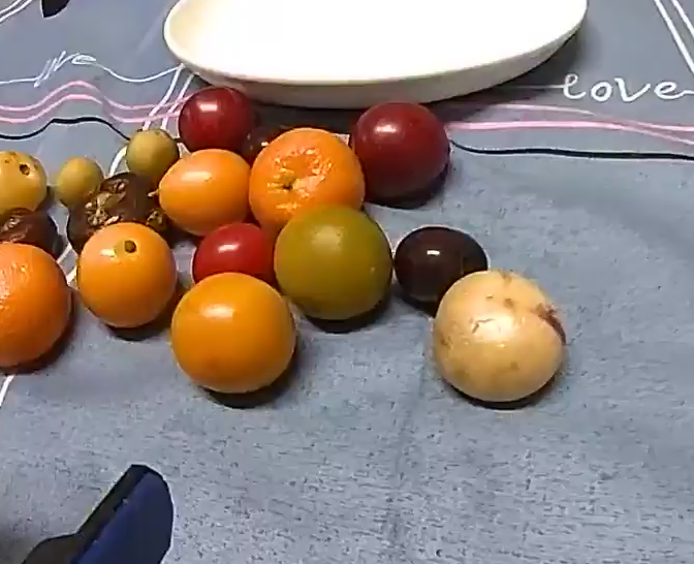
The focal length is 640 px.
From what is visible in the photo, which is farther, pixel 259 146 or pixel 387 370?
pixel 259 146

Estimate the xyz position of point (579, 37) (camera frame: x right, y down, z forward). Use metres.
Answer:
(0.139, -0.151, 0.350)

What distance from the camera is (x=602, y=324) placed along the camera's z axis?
19.8 cm

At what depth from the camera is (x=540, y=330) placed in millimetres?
172

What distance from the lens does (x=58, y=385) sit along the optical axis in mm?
208

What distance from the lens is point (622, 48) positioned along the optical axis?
1.095 ft

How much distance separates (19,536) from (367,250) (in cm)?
14.3

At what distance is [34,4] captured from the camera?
0.559m

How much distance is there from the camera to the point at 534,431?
0.566 ft

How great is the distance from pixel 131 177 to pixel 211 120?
45 millimetres

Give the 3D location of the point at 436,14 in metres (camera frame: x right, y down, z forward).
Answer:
(0.054, -0.175, 0.386)

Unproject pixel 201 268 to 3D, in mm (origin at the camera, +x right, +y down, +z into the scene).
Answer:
(-51, -5, 218)

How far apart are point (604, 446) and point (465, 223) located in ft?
0.353

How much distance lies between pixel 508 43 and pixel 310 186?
0.191 m

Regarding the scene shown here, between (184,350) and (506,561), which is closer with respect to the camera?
(506,561)

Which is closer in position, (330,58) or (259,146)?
(259,146)

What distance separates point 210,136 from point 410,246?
0.121 meters

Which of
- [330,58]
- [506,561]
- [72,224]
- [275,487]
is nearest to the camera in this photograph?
[506,561]

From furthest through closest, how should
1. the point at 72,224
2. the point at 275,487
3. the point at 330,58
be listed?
the point at 330,58, the point at 72,224, the point at 275,487

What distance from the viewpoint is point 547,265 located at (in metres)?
0.220

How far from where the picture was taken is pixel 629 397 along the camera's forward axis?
17.6 cm

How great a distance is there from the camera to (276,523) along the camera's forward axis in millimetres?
161

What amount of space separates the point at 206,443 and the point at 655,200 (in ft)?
0.630
